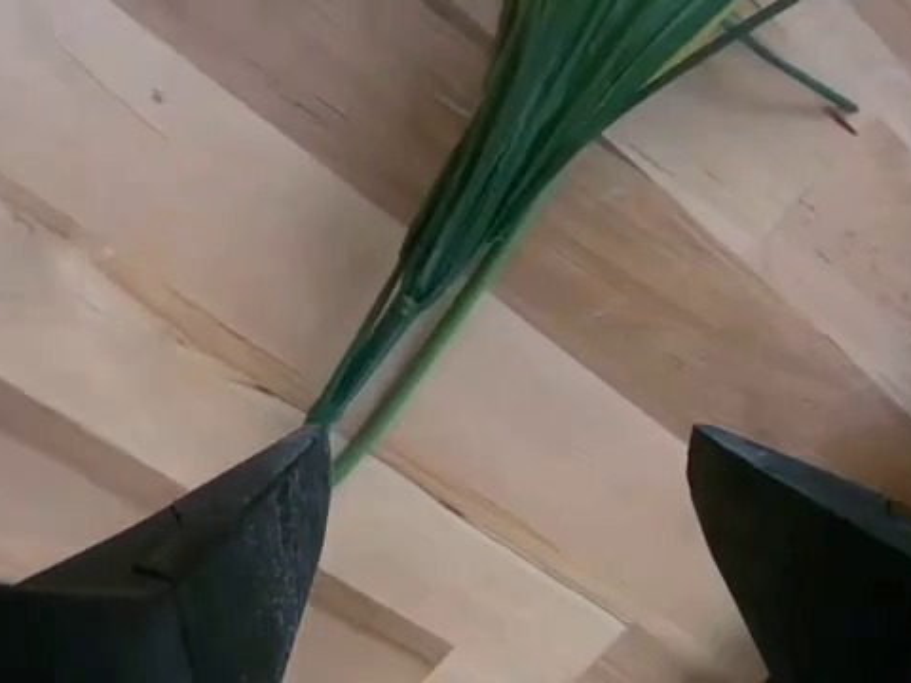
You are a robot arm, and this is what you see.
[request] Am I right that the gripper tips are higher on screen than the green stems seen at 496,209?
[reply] No.
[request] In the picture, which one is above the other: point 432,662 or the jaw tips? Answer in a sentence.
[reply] In the picture, the jaw tips are above point 432,662.
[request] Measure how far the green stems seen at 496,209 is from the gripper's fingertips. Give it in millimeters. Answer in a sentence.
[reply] Distance from the claw tips to the green stems seen at 496,209 is estimated at 61 mm.
